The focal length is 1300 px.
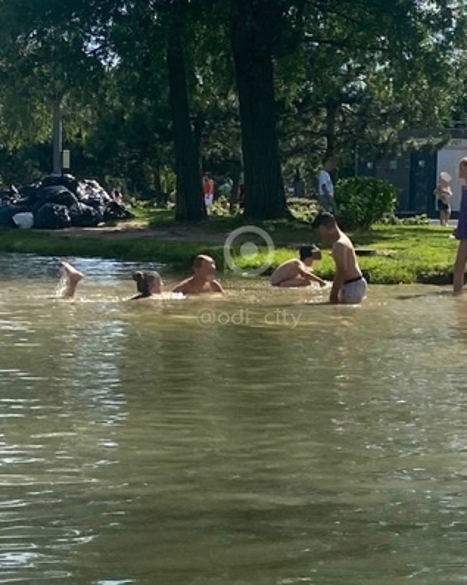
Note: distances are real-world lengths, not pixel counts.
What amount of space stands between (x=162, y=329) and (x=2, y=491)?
8.01 m

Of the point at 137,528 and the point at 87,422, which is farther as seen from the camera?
the point at 87,422

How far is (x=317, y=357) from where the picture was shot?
11.6 meters

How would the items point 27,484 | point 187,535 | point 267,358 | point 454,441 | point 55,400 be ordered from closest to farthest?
point 187,535 → point 27,484 → point 454,441 → point 55,400 → point 267,358

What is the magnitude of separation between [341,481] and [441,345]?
629cm

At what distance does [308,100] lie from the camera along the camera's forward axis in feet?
136

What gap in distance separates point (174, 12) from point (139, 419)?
79.1 feet

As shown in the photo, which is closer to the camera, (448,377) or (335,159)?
(448,377)

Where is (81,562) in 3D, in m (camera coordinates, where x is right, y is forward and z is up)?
(-0.58, 4.99, -1.03)

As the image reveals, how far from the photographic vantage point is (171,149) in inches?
1880

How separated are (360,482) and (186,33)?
87.8 feet

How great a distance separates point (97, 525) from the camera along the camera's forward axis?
552 cm

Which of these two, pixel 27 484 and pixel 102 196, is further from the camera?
pixel 102 196

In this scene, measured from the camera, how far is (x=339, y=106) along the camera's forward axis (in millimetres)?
41545

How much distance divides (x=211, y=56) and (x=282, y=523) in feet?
105

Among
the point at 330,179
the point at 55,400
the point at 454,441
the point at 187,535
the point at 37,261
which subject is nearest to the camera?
the point at 187,535

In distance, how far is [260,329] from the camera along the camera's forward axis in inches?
552

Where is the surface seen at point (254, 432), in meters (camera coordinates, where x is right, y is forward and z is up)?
(0.12, 7.74, -0.83)

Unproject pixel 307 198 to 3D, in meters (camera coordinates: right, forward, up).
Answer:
(3.37, 59.49, 4.31)

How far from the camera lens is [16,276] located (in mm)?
21929

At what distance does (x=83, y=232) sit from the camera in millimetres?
33032

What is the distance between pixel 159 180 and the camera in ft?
187

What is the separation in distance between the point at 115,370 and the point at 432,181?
1483 inches
